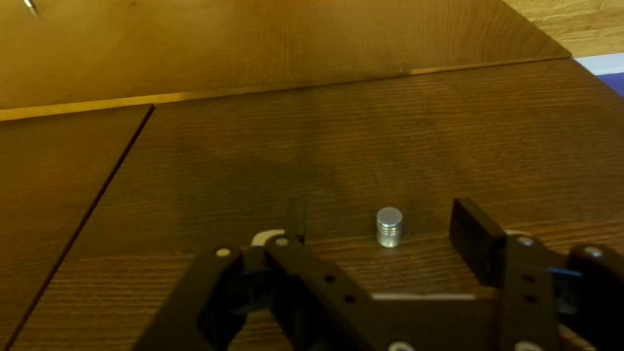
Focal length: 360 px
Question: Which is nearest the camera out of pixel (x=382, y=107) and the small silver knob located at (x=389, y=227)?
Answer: The small silver knob located at (x=389, y=227).

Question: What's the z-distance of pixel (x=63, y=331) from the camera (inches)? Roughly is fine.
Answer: 6 in.

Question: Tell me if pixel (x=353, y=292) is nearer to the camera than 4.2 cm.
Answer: Nope.

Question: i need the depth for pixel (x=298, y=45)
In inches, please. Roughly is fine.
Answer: 14 in.

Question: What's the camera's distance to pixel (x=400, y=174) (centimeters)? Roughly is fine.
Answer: 21 cm.

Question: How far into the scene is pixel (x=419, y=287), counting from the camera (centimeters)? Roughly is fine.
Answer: 16 cm.

